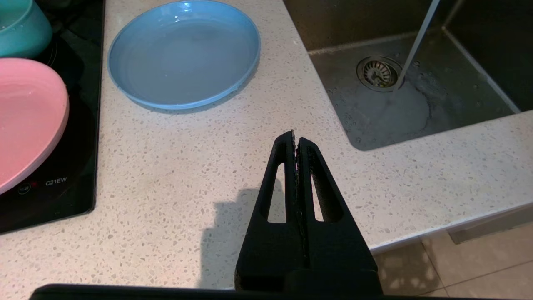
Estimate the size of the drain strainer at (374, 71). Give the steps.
Actual size ≈ 10.0 cm
Edge pixels: (357, 65), (397, 80)
Size in pixels = √((397 - 357)² + (80 - 65)²) = 43 px
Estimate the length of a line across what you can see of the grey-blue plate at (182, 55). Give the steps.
Actual size ≈ 19.9 cm
Edge pixels: (108, 63), (259, 47)
Size in pixels = √((259 - 108)² + (63 - 47)²) = 152 px
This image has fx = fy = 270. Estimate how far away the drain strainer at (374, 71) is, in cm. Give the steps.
Distance = focal length × actual size / size in pixels = 270 × 10.0 / 43 = 62.8 cm
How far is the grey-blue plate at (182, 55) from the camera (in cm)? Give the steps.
Distance = focal length × actual size / size in pixels = 270 × 19.9 / 152 = 35.3 cm
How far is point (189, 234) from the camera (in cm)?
27.6
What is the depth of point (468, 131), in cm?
32.3
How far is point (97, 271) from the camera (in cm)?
26.2
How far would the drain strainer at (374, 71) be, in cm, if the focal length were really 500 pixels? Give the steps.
Distance = focal length × actual size / size in pixels = 500 × 10.0 / 43 = 116.3 cm
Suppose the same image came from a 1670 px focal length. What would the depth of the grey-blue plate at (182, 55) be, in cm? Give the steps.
Distance = focal length × actual size / size in pixels = 1670 × 19.9 / 152 = 218.6 cm
